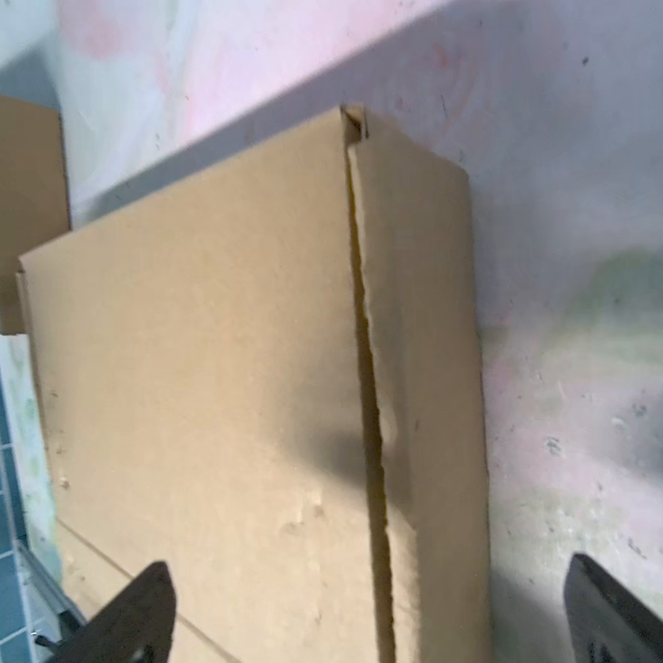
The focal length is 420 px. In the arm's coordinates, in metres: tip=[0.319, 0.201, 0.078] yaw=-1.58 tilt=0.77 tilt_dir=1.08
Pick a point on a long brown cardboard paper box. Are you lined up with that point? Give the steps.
Long brown cardboard paper box: pixel (251, 324)
Where the gripper would land if it went straight down: (396, 549)
Error right in the image ≈ -0.048 m
Error up in the image ≈ 0.051 m
Image right, in the arm's axes = (cos(yaw), sin(yaw)) = (cos(-1.58), sin(-1.58)) = (-0.009, -1.000)
Image up, in the arm's axes = (-sin(yaw), cos(yaw)) = (1.000, -0.009)
Move = error right × image right + error up × image up = -0.048 × (-0.009, -1.000) + 0.051 × (1.000, -0.009) = (0.051, 0.048) m
Target = tip + move = (0.319, 0.201) + (0.051, 0.048) = (0.370, 0.249) m
Distance to move = √(0.051² + 0.048²) = 0.070 m
Lined up (within 0.02 m)? 0.070 ≥ 0.02, so no
